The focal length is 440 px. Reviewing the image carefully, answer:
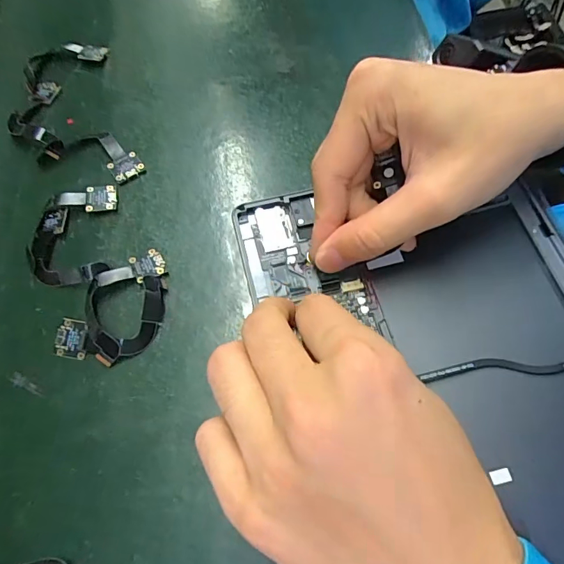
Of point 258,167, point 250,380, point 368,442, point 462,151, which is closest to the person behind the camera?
point 368,442

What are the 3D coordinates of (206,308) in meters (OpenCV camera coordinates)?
(-0.044, 0.015, 0.257)

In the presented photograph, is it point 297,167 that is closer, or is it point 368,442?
point 368,442

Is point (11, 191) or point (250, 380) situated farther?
point (11, 191)

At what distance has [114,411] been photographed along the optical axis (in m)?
0.233

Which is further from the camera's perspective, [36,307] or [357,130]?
[36,307]

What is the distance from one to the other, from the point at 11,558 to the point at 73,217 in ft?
0.615

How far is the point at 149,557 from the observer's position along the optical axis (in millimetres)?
203

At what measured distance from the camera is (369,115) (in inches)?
7.60

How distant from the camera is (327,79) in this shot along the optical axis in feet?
1.091

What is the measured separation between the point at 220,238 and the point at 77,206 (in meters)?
0.095

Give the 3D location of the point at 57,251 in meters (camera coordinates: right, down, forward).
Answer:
(-0.139, -0.019, 0.274)

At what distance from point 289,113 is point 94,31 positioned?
7.58 inches

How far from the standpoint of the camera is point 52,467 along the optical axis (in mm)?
222

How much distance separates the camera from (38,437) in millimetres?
228

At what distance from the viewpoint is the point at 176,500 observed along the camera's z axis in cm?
21.4

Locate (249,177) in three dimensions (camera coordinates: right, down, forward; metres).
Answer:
(-0.022, -0.070, 0.295)

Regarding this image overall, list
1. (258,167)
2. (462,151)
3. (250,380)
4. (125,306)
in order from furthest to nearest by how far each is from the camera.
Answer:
1. (258,167)
2. (125,306)
3. (462,151)
4. (250,380)

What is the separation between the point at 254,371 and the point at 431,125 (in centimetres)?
12.9

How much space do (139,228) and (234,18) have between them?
207 millimetres

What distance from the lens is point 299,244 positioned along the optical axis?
0.805ft

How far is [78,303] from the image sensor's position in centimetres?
25.6

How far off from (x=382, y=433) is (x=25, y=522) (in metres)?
0.188
